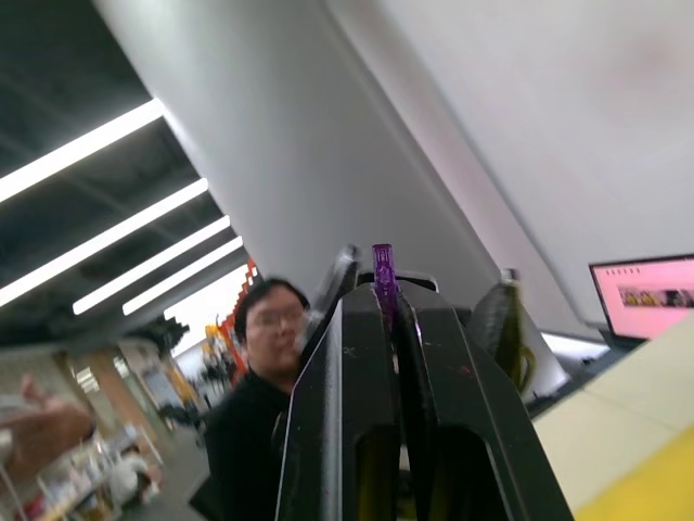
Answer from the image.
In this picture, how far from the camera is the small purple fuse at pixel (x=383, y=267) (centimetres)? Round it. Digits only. 10
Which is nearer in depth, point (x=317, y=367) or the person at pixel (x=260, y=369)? point (x=317, y=367)
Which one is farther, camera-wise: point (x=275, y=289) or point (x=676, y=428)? point (x=275, y=289)
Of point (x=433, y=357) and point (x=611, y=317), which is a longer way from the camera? point (x=611, y=317)
